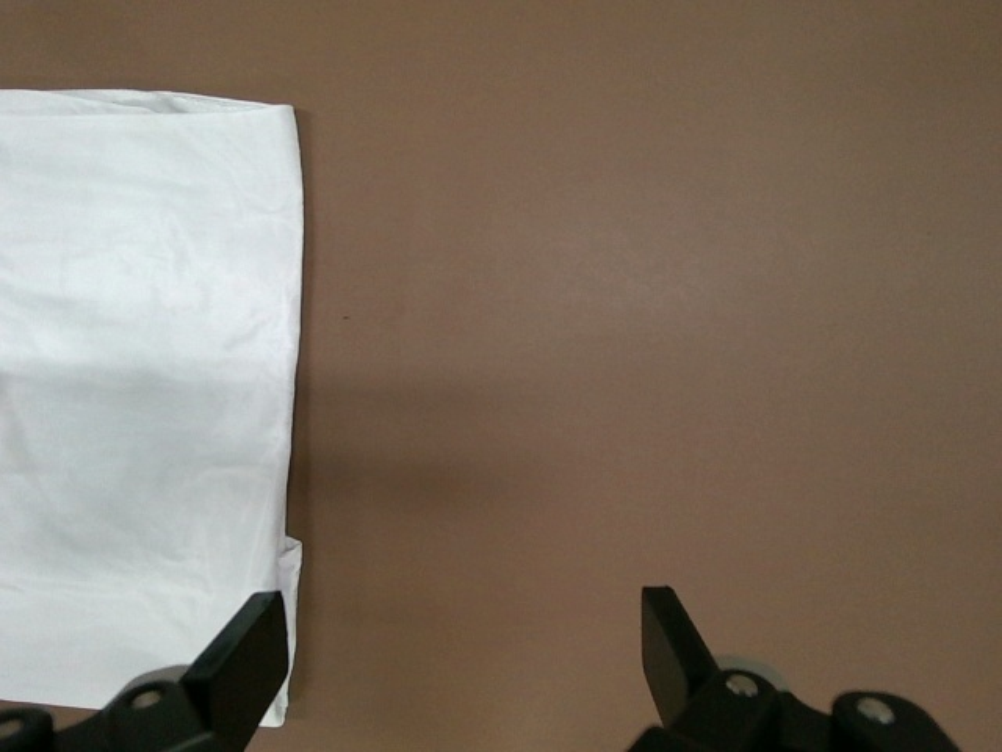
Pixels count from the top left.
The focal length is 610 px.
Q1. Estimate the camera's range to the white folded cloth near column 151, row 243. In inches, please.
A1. 22.1 in

